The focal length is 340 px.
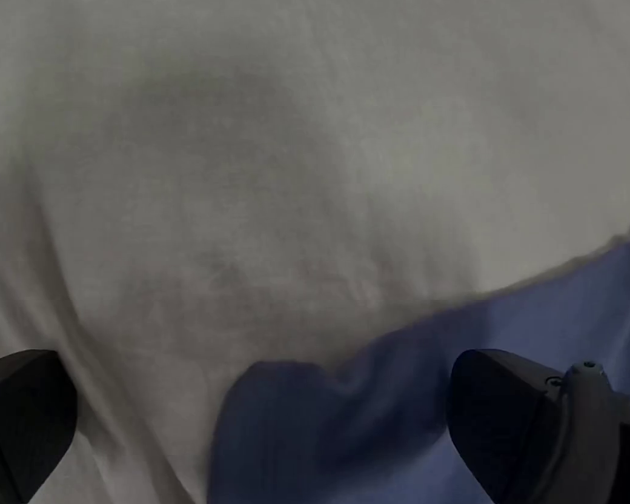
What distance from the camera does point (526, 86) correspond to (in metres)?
0.132

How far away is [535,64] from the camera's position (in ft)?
0.445

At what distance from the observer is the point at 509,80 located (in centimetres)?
12.8

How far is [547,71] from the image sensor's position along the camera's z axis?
13.8 centimetres

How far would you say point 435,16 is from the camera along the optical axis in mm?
119

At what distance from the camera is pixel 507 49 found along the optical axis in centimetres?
13.0
